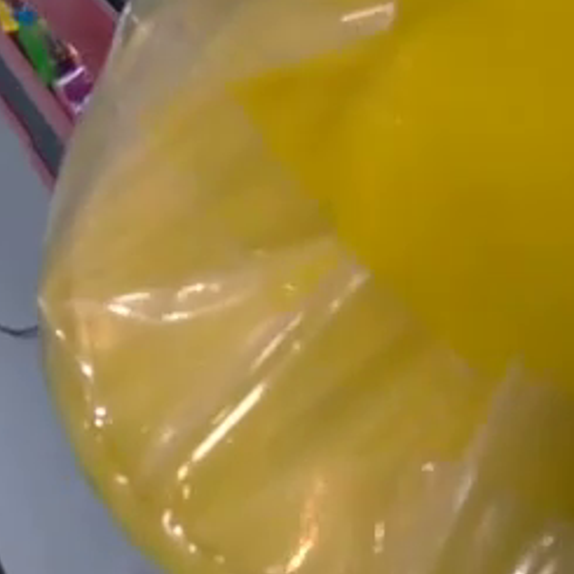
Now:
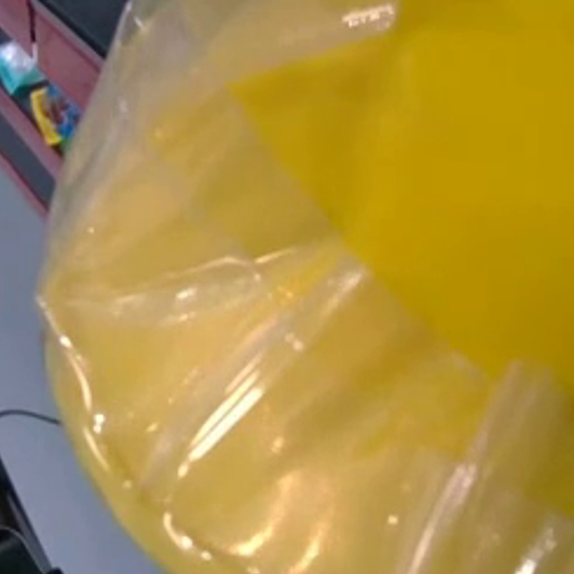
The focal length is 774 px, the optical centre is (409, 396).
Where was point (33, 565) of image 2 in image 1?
out of view
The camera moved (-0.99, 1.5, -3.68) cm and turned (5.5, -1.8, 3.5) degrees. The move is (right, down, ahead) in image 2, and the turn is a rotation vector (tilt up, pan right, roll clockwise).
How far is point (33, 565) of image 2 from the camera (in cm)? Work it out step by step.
In image 1: out of view, so can't triangulate
Depth by eye ~ 45.6 cm
